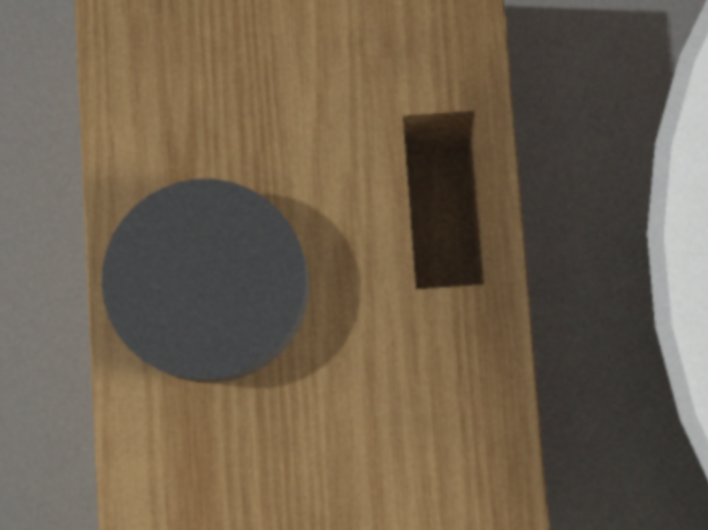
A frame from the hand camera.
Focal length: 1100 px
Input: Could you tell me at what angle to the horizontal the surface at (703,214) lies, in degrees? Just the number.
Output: 49
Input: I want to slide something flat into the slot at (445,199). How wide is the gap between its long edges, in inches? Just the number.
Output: 0.6
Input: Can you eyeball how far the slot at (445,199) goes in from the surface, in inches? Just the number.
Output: 1.0
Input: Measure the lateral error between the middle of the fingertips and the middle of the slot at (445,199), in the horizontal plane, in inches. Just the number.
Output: 3.1
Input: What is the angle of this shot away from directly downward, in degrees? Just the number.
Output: 12
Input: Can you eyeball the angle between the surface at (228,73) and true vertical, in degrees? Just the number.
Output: 90
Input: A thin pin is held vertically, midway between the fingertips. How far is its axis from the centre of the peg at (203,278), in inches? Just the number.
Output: 2.9
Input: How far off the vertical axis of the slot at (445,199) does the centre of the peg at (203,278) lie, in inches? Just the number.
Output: 1.9
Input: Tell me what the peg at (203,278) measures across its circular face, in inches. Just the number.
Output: 1.5
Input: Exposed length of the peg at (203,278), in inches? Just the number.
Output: 0.3
